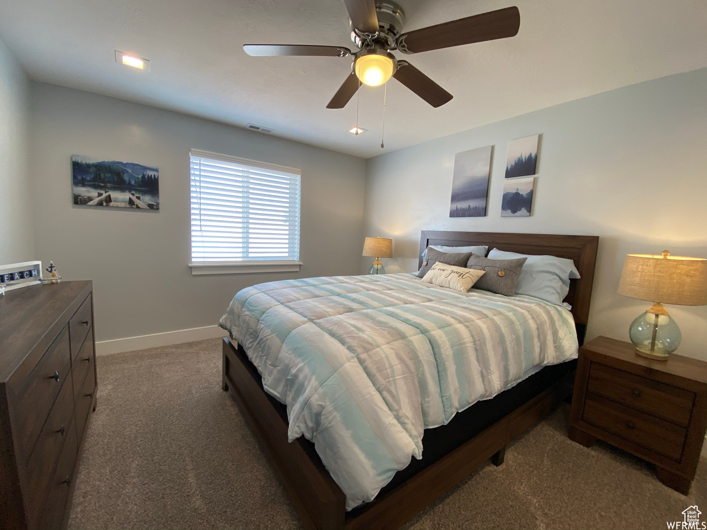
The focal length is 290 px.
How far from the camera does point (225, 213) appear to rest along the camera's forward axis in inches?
131

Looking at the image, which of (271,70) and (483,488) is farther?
(271,70)

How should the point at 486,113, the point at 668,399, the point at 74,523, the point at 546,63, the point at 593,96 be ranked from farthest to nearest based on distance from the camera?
the point at 486,113
the point at 593,96
the point at 546,63
the point at 668,399
the point at 74,523

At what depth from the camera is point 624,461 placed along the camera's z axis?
1721 millimetres

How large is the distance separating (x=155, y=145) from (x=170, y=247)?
1.03 meters

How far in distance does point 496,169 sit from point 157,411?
354cm

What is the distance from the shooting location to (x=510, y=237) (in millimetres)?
2715

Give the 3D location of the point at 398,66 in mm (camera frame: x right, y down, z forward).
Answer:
(248, -1101, 1582)

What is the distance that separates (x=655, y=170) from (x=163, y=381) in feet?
13.2

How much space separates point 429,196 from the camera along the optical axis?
3514 millimetres

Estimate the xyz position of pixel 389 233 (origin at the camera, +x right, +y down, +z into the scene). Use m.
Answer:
(0.51, -0.45, 4.06)

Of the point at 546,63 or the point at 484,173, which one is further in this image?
the point at 484,173

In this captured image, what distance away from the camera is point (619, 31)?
154cm

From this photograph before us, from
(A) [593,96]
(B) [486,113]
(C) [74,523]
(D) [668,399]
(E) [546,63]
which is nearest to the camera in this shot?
(C) [74,523]

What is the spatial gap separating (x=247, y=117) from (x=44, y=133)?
1.65 m

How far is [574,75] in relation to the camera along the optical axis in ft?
6.47

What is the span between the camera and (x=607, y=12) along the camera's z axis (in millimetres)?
1424

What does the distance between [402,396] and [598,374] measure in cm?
153

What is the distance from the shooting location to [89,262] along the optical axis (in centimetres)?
264

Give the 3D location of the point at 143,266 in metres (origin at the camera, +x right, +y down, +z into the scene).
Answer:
(-2.13, 0.01, 2.88)

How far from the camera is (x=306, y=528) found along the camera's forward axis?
1.15 meters

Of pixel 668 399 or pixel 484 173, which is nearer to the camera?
pixel 668 399

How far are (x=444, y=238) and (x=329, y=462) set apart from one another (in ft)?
9.00
